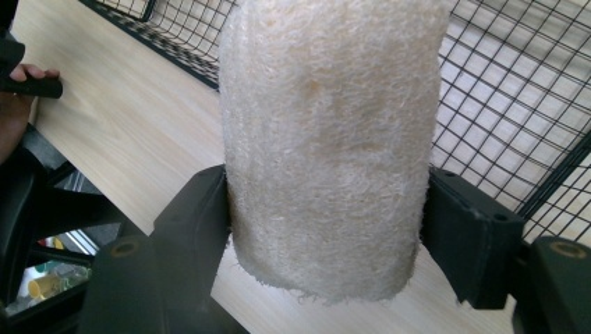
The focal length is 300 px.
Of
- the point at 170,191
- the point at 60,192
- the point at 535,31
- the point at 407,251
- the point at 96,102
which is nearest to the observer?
the point at 407,251

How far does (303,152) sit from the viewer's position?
70 mm

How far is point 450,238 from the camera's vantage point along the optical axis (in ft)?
0.263

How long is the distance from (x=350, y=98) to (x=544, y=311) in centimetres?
5.4

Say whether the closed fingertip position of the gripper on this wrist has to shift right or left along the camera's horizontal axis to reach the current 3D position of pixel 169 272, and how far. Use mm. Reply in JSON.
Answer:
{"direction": "left", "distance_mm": 37}

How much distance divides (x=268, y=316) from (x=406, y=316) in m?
0.121

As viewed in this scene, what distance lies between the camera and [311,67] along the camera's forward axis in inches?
2.43

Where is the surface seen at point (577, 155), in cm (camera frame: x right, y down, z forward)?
(17.2, -0.7, 18.3)

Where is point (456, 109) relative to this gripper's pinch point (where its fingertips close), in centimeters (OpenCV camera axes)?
(10.2, -4.6, 9.4)

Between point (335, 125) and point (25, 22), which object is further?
point (25, 22)

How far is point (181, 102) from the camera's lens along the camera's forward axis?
0.295 m

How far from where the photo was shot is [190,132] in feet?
0.962

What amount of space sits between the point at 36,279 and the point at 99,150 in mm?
1439

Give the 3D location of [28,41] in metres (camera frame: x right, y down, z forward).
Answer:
(-0.336, -0.159, 0.380)

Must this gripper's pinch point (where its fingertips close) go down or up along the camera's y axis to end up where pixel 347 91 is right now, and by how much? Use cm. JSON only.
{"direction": "up", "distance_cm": 2.2}

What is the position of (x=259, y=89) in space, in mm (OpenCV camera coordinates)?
(-8, -17, 66)

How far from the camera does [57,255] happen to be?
120.7 centimetres

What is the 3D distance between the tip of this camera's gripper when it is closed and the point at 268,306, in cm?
20.6

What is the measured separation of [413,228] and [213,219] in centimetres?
5.4

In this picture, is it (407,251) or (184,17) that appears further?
(184,17)

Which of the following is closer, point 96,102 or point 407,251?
point 407,251

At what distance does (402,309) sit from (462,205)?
0.622ft

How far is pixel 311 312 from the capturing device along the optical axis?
259mm

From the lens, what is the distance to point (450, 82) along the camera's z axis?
207 millimetres

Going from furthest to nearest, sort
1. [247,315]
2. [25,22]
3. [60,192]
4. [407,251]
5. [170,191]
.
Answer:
[60,192] > [25,22] > [170,191] > [247,315] > [407,251]

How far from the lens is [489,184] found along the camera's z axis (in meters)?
0.202
